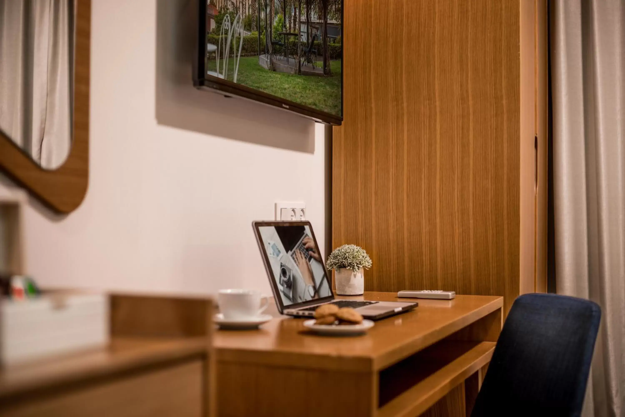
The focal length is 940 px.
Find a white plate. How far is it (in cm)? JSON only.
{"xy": [339, 328], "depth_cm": 190.6}
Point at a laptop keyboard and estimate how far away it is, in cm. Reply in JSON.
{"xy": [341, 304], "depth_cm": 229.1}
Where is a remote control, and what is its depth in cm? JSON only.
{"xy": [427, 294], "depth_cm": 258.6}
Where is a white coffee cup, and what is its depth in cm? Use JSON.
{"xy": [241, 304], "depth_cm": 200.6}
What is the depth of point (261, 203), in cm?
255.7
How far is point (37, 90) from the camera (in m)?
1.861
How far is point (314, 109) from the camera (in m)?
2.701
